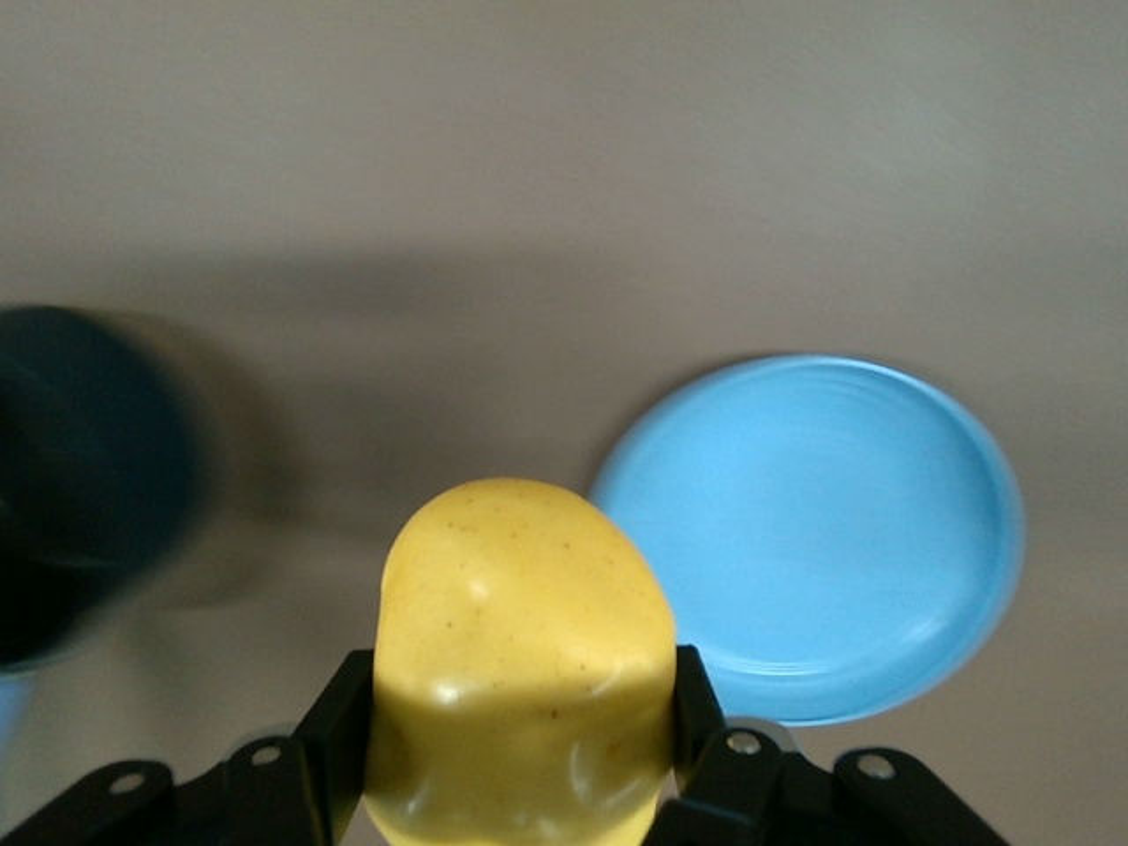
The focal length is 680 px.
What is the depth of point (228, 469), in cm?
36.9
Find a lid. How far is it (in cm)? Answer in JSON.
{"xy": [820, 510], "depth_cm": 33.1}
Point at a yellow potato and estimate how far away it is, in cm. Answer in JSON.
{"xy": [522, 730], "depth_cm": 12.8}
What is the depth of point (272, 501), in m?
0.37
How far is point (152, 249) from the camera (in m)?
0.34
